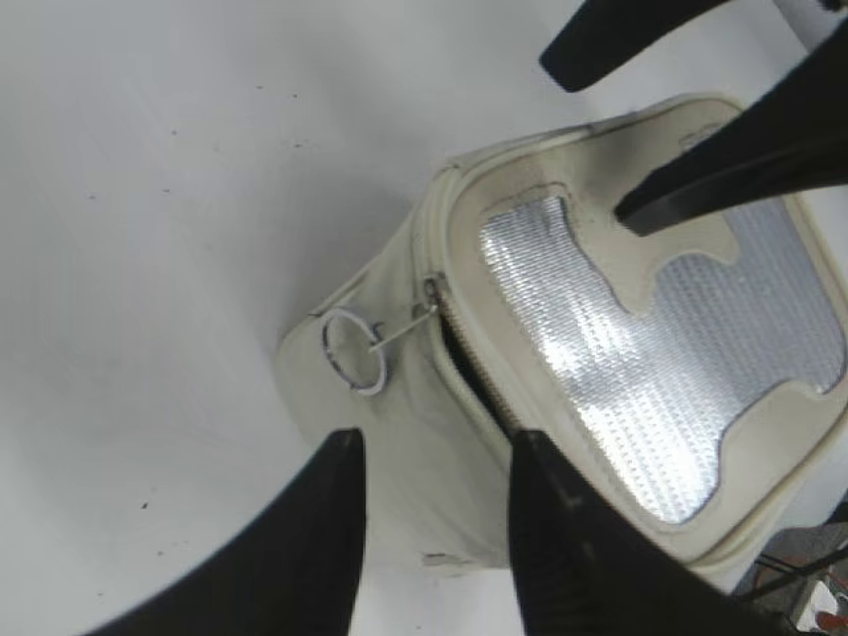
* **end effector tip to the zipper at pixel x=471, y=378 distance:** 6.2cm
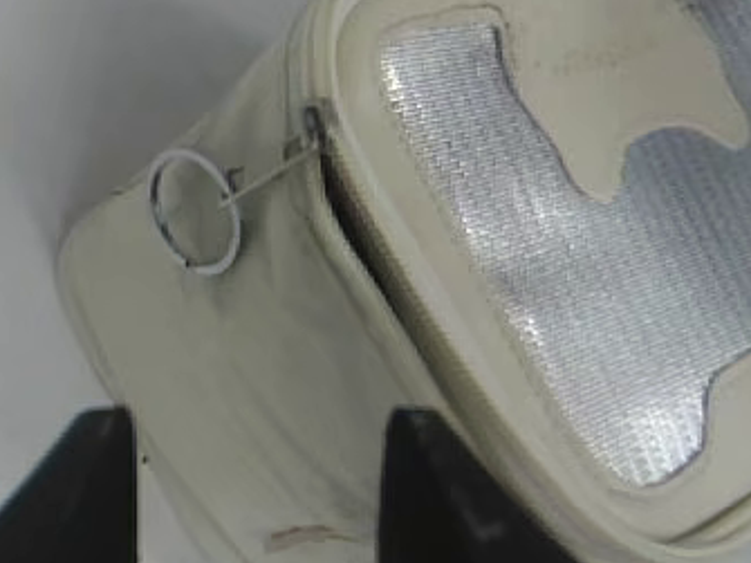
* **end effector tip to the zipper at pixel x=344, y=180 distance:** 10.9cm
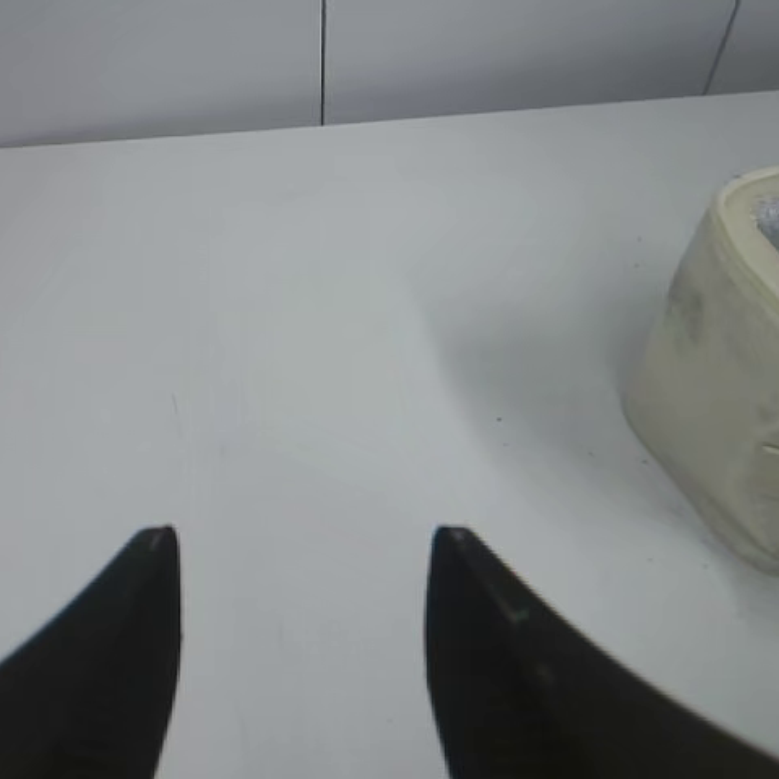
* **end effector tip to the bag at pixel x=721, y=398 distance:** 32.1cm
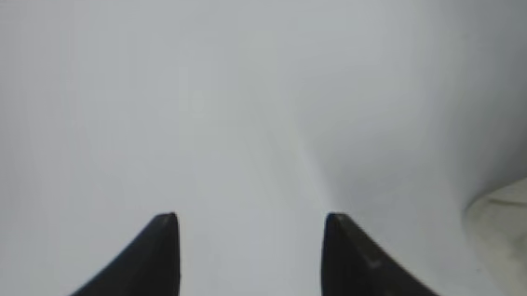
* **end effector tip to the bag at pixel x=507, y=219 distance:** 34.7cm
